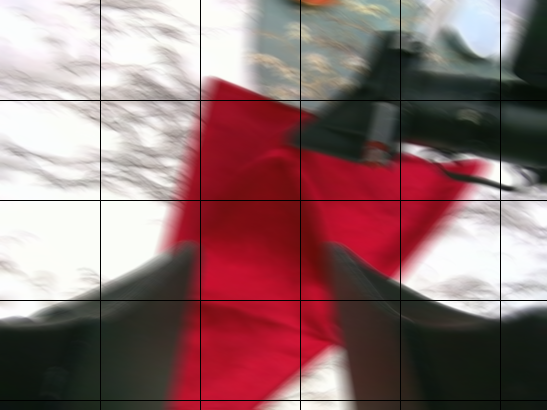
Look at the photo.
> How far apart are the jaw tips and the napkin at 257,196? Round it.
24 cm
